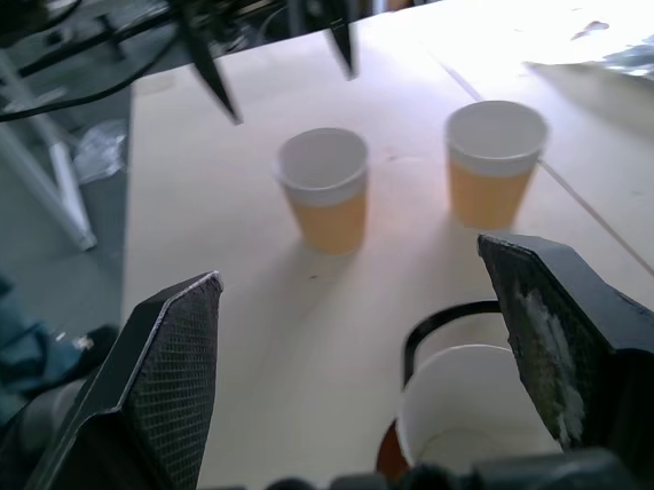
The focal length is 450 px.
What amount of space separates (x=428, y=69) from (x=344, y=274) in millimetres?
339

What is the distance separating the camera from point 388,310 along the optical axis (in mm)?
327

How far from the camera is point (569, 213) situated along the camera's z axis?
37.1 cm

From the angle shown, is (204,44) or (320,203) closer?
(204,44)

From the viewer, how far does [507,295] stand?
3.51 inches

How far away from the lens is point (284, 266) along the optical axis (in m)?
0.366

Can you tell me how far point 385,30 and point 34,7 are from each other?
476 millimetres

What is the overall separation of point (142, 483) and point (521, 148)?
345 millimetres

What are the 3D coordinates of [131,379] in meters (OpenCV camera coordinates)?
(-0.028, 0.019, 0.062)

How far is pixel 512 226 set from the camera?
0.373 m

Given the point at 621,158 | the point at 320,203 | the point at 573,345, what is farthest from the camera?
the point at 621,158

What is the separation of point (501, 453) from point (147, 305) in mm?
231

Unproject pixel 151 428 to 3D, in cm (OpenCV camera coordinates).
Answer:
(-2.5, 2.6, 6.3)

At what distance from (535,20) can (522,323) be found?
0.660 m

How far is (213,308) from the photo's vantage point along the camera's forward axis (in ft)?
0.326

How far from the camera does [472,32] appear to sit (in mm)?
610

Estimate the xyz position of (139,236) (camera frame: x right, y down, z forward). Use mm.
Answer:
(-180, -8, 424)

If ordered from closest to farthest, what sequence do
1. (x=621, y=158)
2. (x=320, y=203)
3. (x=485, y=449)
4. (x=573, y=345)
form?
(x=573, y=345), (x=485, y=449), (x=320, y=203), (x=621, y=158)

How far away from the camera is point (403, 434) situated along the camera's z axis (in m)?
0.189

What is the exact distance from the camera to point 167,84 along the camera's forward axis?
2.005 feet

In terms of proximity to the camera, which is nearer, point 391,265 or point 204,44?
point 204,44

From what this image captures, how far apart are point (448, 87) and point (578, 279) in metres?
0.510

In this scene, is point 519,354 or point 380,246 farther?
point 380,246
